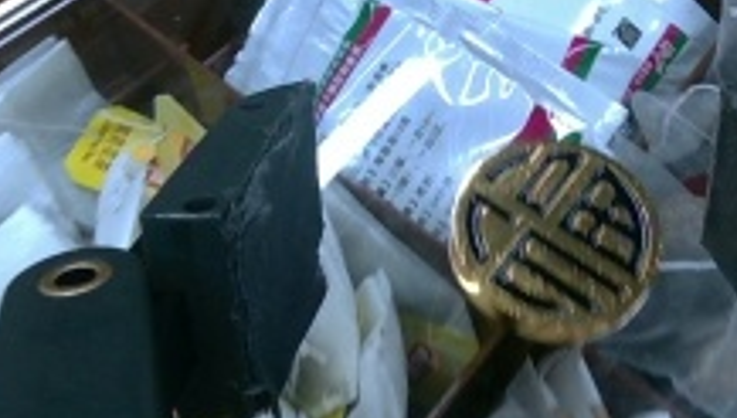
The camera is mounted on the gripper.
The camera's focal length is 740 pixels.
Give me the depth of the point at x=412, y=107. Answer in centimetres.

About 17.7cm from the camera.

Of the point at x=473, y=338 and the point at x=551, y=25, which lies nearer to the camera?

The point at x=473, y=338 is nearer the lens.

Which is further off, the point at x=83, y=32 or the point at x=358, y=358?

The point at x=83, y=32, it's more distant.

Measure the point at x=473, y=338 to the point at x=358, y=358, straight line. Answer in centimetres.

My estimate is 2.2cm.

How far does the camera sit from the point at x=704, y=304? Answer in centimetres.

I'd estimate 13.6cm.

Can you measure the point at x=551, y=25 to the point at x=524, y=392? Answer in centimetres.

Somewhere around 10.0cm.

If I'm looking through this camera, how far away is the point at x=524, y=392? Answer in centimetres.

13.1cm or so.

